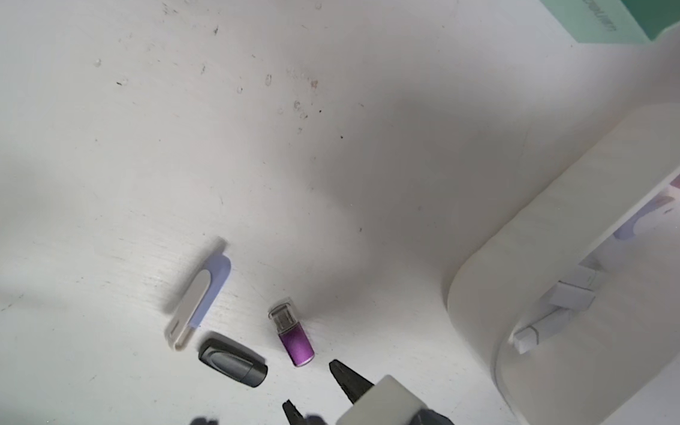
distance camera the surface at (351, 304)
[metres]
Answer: Around 0.30 m.
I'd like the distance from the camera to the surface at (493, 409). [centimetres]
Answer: Around 42 cm.
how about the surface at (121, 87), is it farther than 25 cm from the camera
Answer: No.
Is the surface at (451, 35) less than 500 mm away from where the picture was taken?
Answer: Yes.
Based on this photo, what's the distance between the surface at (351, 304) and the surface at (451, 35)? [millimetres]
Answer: Around 176 mm.
